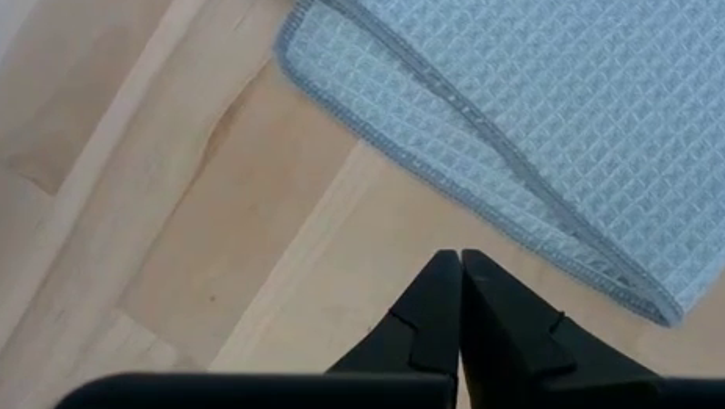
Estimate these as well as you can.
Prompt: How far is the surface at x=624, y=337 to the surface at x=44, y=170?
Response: 9.9 inches

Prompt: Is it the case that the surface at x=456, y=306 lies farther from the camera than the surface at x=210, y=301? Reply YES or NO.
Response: NO

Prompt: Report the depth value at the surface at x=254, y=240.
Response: 8.5 inches

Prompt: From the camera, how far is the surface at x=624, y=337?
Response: 7.8 inches

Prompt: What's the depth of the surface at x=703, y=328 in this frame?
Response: 7.6 inches

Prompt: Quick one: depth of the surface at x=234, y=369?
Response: 8.8 inches

